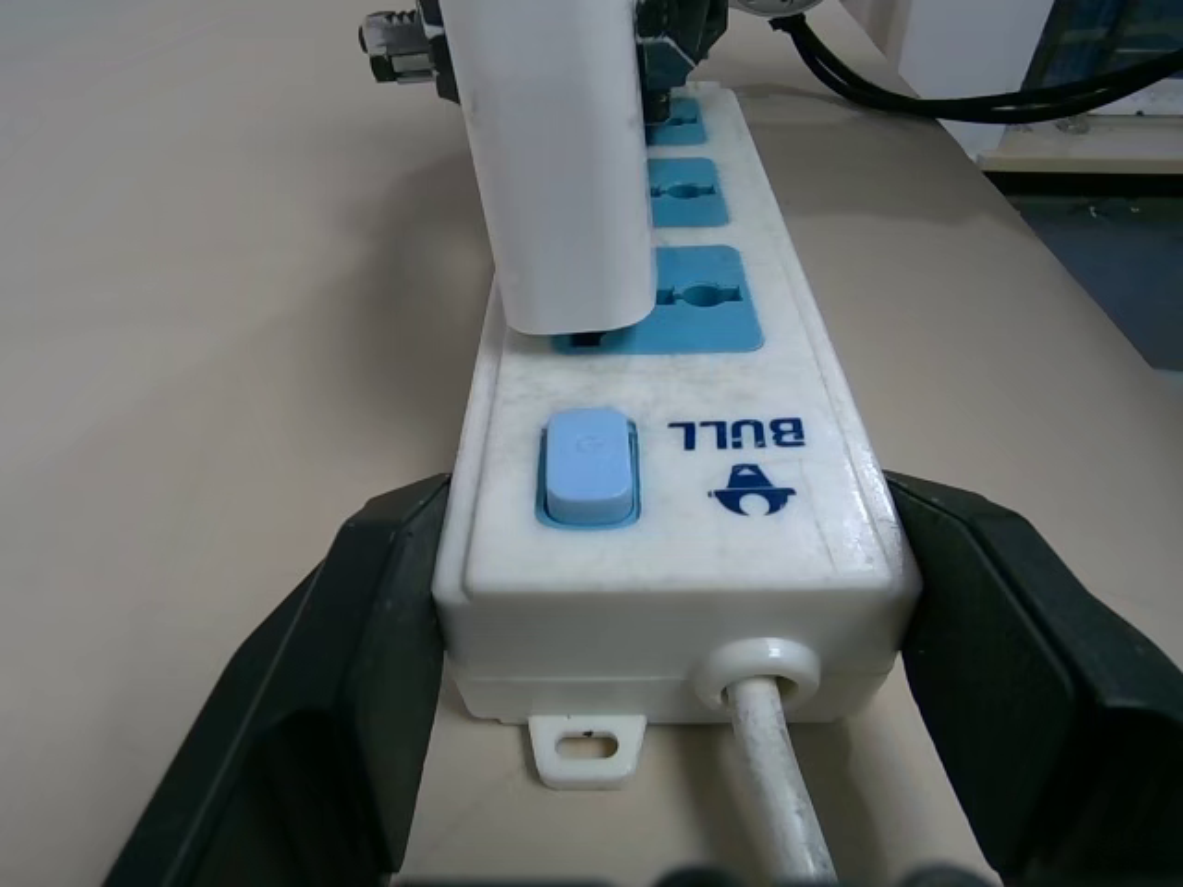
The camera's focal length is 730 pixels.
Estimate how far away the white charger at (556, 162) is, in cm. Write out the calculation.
True size ~ 2.2 cm
Endpoints: (475, 169), (645, 156)
Size in pixels = sqrt((645 - 475)**2 + (169 - 156)**2) = 170 px
Depth = focal length * true size / size in pixels = 730 * 2.2 / 170 = 9.4 cm
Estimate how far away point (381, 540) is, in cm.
7.7
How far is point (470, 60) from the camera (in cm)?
8.2
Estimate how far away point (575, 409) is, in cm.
10.4
